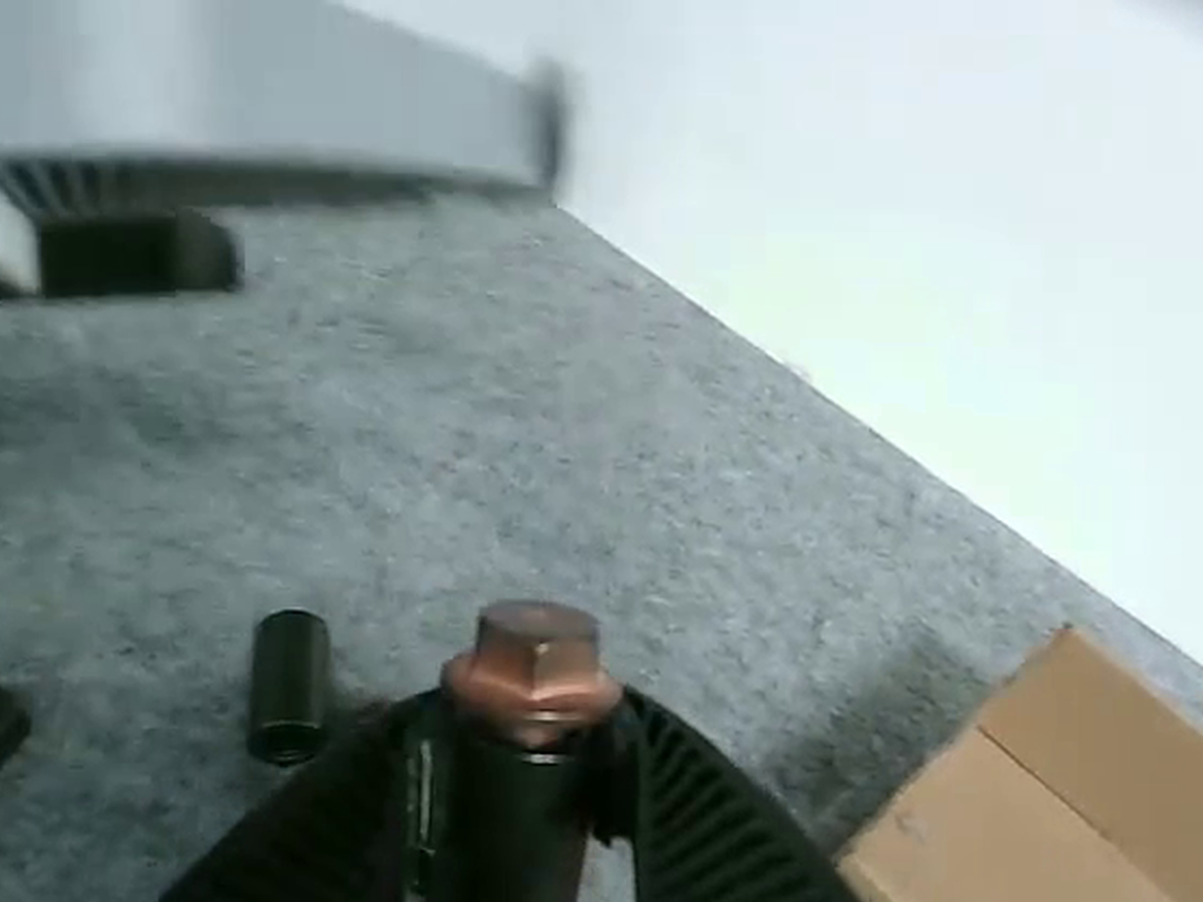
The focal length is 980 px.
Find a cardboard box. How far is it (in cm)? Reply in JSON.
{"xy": [1056, 872], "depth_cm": 29.1}
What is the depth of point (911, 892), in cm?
26.3
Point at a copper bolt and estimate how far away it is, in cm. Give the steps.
Pixel: (536, 681)
Edges: (476, 628), (604, 714)
Size in the image = sqrt((604 - 476)^2 + (714 - 628)^2) = 154 px
Actual size ≈ 1.9 cm
Distance = focal length * actual size / size in the image = 980 * 1.9 / 154 = 12.1 cm
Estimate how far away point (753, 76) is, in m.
0.452
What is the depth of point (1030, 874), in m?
0.287
